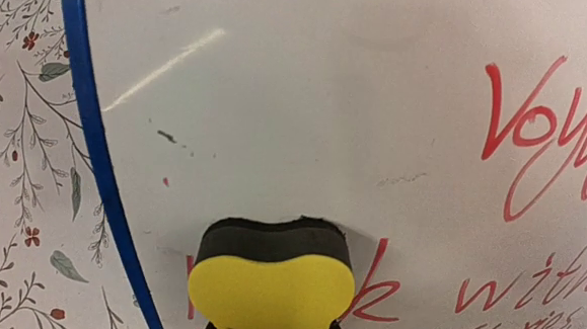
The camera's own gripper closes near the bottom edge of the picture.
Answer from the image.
Prompt: How far am I from the whiteboard at <371, 70>, measured at the fingertips? Use metres. Reply in plain English.
Response: Looks like 0.075 m.

